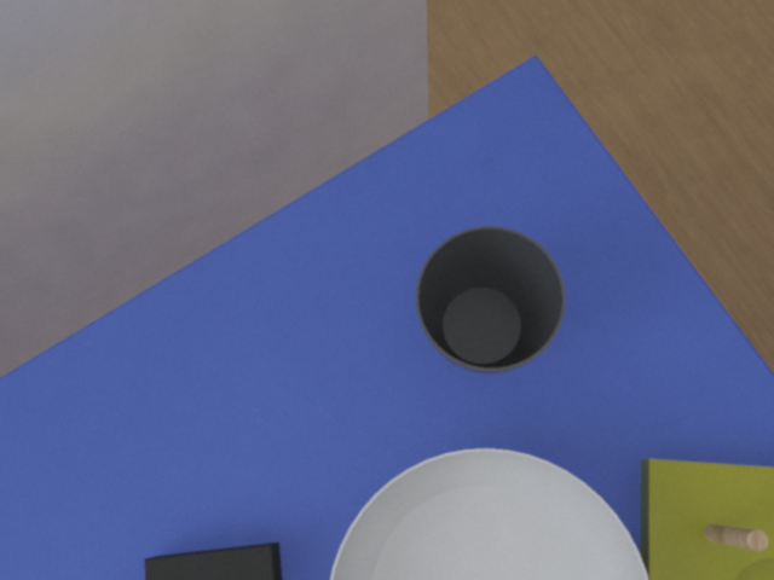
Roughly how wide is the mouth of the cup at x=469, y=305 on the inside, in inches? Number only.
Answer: 2.5
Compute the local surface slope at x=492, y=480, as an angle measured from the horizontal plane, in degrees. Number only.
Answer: 52
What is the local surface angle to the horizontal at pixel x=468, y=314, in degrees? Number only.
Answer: 0
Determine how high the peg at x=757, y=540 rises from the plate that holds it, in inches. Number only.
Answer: 2.3
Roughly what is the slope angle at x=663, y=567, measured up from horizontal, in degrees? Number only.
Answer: 0
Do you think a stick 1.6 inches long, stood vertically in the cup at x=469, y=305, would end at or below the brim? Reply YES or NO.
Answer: YES
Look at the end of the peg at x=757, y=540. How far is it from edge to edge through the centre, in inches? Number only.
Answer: 0.3
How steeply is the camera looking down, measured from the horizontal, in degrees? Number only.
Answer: 77
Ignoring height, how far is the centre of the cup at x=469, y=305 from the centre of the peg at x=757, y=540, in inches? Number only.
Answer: 5.9
